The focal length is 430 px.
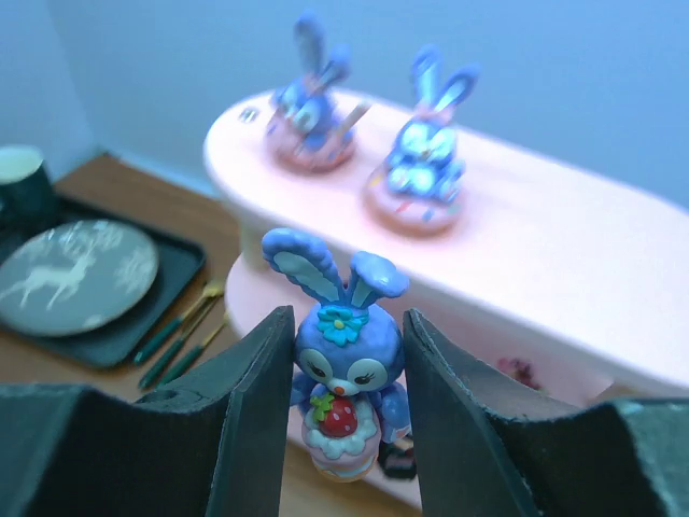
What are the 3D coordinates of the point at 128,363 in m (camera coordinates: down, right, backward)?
(0.129, -0.295, -0.552)

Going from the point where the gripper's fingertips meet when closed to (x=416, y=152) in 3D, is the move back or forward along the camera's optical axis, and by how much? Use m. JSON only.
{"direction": "forward", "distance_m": 0.100}

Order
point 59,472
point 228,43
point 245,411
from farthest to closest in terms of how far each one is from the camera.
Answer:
point 228,43, point 245,411, point 59,472

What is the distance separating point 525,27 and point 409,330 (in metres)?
0.453

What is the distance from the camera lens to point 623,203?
1.044ft

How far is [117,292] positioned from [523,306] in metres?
0.578

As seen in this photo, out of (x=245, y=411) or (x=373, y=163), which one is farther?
(x=373, y=163)

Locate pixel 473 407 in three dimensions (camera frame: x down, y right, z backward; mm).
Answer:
(22, 19, -65)

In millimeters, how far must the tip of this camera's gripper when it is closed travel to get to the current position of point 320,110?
151

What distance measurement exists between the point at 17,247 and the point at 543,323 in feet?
2.497

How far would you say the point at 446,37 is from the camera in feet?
1.572

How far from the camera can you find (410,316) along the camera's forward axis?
0.132 meters

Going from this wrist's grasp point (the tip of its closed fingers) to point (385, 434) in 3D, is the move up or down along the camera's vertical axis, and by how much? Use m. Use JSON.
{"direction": "down", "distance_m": 0.038}

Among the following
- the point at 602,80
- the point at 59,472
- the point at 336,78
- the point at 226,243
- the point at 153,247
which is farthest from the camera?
the point at 226,243

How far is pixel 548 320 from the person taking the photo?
22.5cm

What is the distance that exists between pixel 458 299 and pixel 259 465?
170mm

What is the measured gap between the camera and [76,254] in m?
0.648

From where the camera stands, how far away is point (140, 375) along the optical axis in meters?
0.544

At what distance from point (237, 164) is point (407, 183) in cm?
11.4

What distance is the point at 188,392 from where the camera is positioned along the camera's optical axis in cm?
7.5

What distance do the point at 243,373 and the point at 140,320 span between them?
1.913 ft

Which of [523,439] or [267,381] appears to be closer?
[523,439]

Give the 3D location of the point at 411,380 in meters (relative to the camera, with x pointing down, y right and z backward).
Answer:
(0.030, 0.015, -0.110)

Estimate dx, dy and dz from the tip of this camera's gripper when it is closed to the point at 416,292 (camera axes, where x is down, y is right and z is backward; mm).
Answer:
(-2, 38, -94)

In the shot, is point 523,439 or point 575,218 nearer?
point 523,439

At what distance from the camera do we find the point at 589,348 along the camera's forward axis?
0.217 meters

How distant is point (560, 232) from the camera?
10.99 inches
